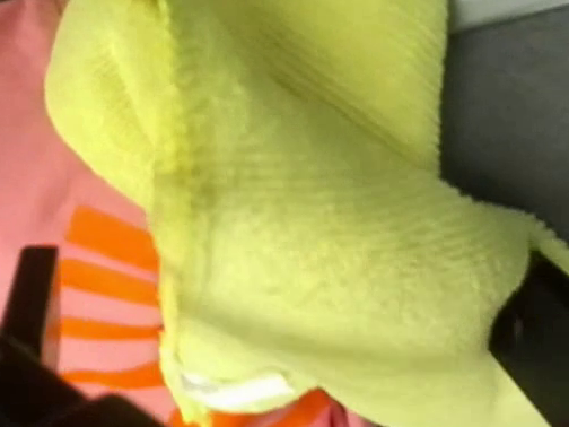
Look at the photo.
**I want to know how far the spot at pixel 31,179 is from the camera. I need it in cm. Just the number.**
20.5

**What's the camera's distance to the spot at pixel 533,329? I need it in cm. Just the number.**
15.8

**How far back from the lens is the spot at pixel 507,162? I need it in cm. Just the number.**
16.4

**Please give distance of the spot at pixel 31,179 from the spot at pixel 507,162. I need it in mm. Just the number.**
112

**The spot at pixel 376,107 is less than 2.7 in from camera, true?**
no

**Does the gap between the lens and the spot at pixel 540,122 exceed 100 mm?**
yes

